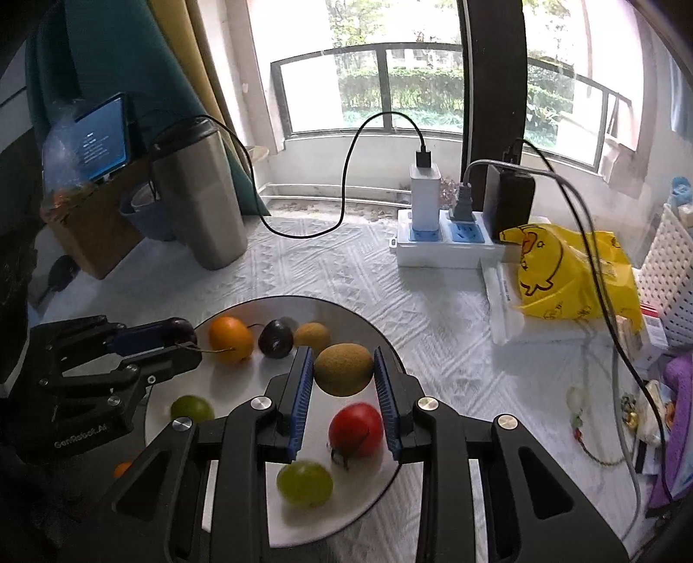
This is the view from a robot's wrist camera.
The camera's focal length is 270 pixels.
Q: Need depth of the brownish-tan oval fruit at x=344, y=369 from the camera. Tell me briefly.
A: The camera is 11.1cm from the brownish-tan oval fruit at x=344, y=369.
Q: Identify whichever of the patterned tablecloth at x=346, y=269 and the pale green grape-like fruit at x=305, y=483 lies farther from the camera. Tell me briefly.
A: The patterned tablecloth, I'd say.
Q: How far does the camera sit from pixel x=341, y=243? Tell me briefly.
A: It's roughly 29.9cm from the lens.
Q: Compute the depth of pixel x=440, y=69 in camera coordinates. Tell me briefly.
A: 114.4cm.
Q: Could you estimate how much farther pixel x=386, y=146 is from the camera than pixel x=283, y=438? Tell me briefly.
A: Pixel x=386, y=146 sits 148.4cm further back.
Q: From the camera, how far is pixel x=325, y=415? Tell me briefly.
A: I'd estimate 15.4cm.
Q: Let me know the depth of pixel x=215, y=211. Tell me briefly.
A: That's 25.0cm.
